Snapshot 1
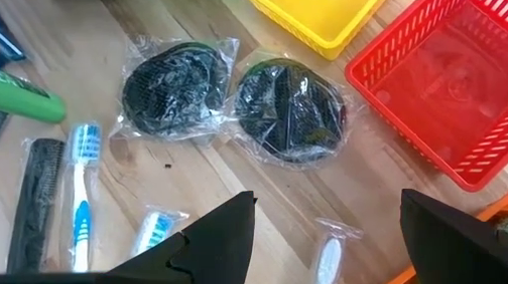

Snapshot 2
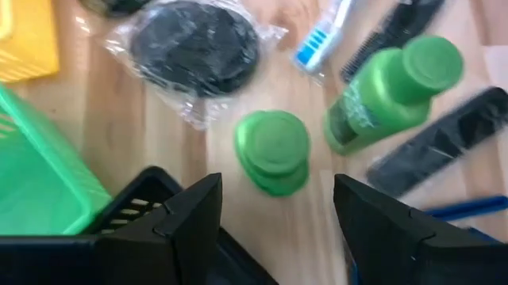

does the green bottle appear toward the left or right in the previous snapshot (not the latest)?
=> Left.
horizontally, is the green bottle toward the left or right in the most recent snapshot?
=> Right.
